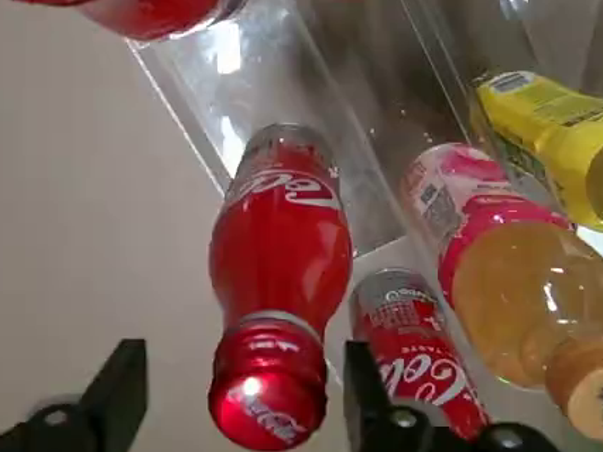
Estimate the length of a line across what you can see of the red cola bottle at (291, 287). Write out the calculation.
Actual span ≈ 4.3 cm
Edge pixels: (213, 287), (346, 287)
Span in pixels = 346 - 213 = 133 px
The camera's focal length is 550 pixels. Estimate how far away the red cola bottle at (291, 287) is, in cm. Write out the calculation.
Distance = focal length * actual span / span in pixels = 550 * 4.3 / 133 = 17.8 cm
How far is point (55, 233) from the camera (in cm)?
48.6
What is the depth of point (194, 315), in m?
0.506
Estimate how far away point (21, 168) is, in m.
0.467
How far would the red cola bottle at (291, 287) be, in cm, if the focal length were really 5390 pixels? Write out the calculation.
Distance = focal length * actual span / span in pixels = 5390 * 4.3 / 133 = 174.3 cm
